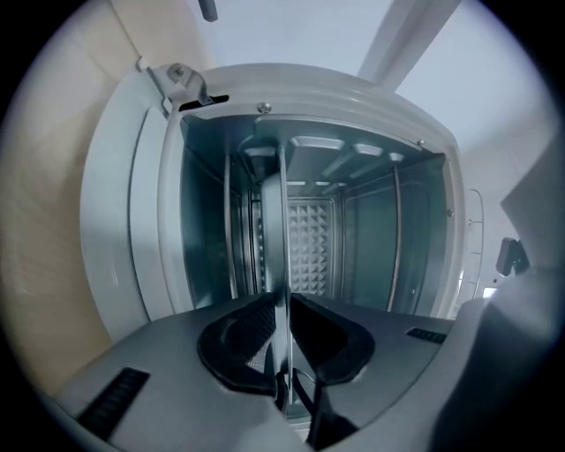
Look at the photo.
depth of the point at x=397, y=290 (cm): 13.1
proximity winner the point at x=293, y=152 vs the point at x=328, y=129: point at x=328, y=129
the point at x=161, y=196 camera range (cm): 4.5
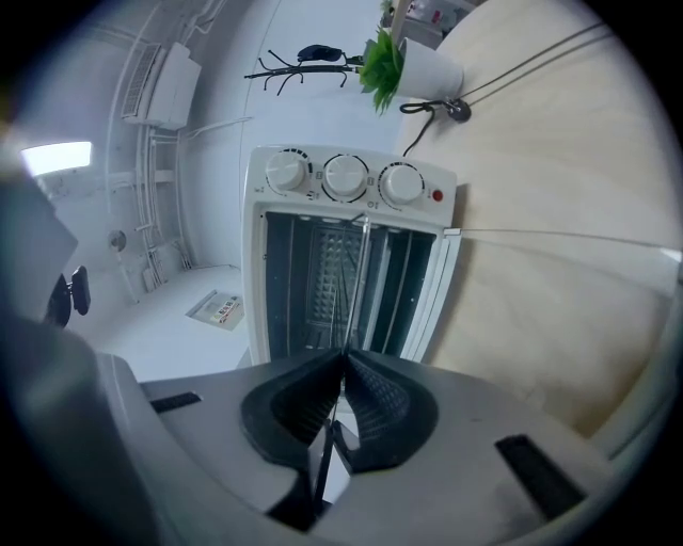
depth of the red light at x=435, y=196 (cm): 15.9
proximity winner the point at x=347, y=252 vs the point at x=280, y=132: point at x=347, y=252
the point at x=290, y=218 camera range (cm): 22.6
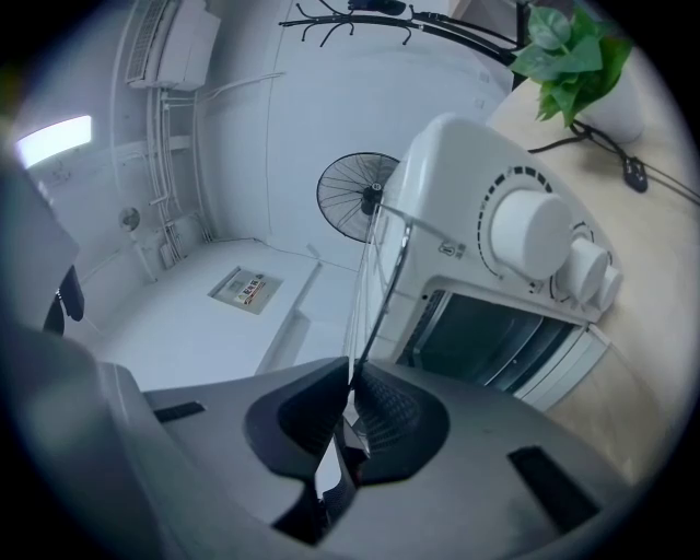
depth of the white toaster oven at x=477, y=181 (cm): 5.0
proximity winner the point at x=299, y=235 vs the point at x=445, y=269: point at x=445, y=269
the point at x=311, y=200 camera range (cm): 149.7
